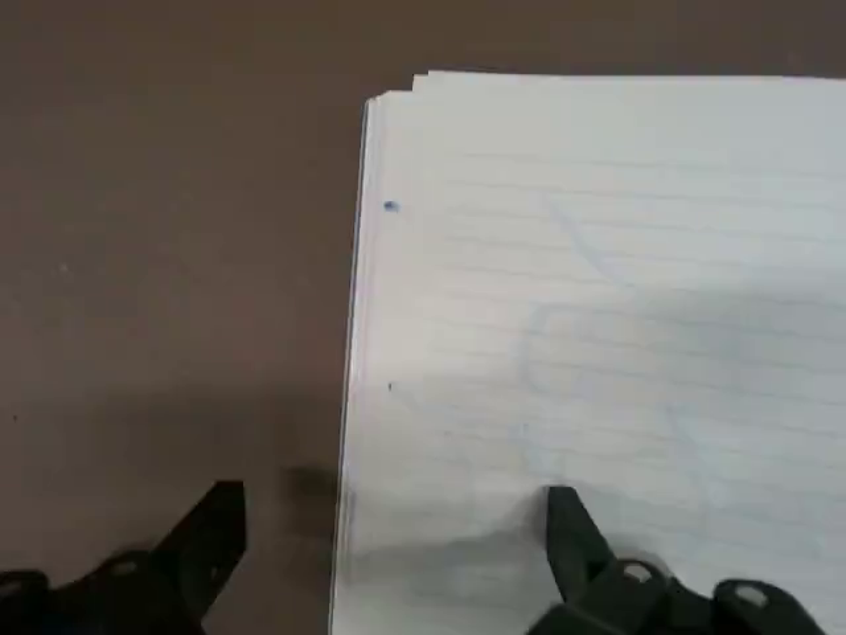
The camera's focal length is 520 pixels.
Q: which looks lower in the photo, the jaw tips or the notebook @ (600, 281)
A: The jaw tips.
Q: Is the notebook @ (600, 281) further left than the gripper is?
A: No.
